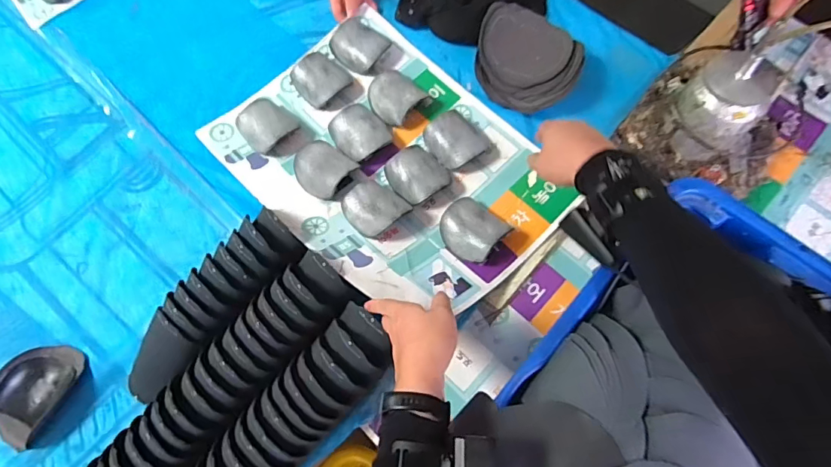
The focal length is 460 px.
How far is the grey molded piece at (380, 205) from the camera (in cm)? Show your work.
Opposite edges: (352, 186), (392, 226)
Real size: about 8.2 cm
Apparent size = sqrt((392 - 352)^2 + (226 - 186)^2) = 57 px
Distance = focal length * real size / apparent size = 460 * 8.2 / 57 = 66.2 cm
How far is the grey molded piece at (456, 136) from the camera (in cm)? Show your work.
Opposite edges: (433, 118), (474, 158)
Real size: about 9.3 cm
Apparent size = sqrt((474 - 433)^2 + (158 - 118)^2) = 57 px
Distance = focal length * real size / apparent size = 460 * 9.3 / 57 = 75.1 cm
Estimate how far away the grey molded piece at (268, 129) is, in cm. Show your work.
Opposite edges: (250, 146), (290, 112)
Real size: about 8.7 cm
Apparent size = sqrt((290 - 250)^2 + (146 - 112)^2) = 52 px
Distance = focal length * real size / apparent size = 460 * 8.7 / 52 = 77.0 cm
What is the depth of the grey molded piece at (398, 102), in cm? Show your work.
Opposite edges: (374, 76), (409, 111)
Real size: about 8.2 cm
Apparent size = sqrt((409 - 374)^2 + (111 - 76)^2) = 49 px
Distance = focal length * real size / apparent size = 460 * 8.2 / 49 = 77.0 cm
